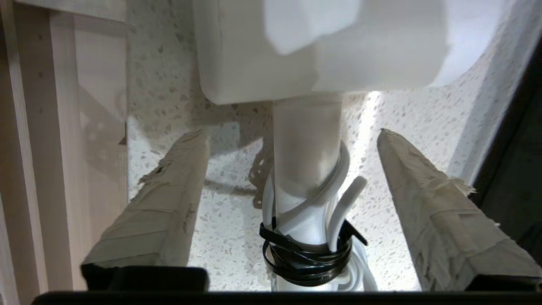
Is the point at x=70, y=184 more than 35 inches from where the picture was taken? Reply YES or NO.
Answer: NO
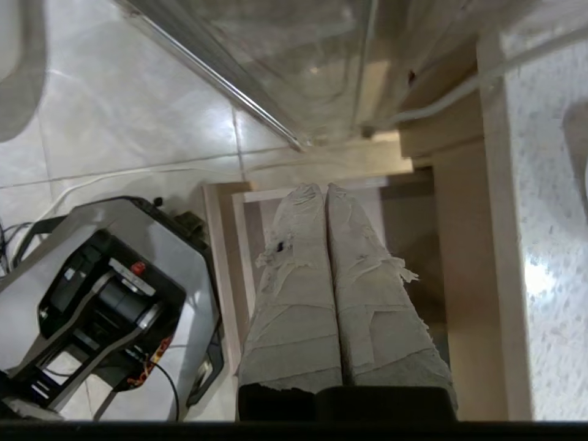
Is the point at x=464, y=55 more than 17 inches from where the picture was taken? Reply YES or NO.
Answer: NO
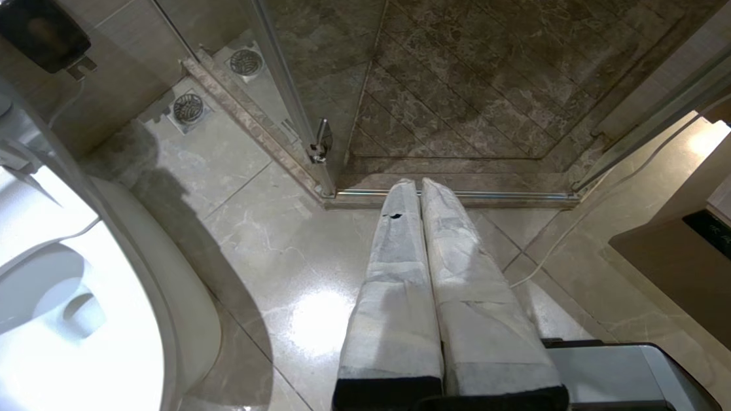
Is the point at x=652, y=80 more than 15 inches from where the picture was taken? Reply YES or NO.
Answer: YES
